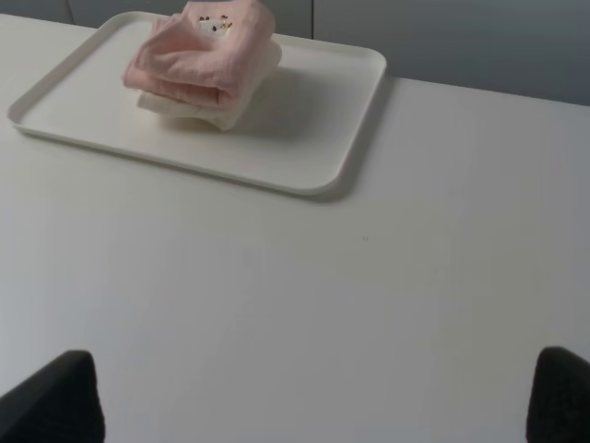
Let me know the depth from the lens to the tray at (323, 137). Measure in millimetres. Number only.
578
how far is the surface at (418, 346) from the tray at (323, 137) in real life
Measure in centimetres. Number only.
24.9
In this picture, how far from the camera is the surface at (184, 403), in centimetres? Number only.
38.7
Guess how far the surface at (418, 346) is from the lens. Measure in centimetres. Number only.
41.7
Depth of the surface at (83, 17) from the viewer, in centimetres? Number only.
88.2
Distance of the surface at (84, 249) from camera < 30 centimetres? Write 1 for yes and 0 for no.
0
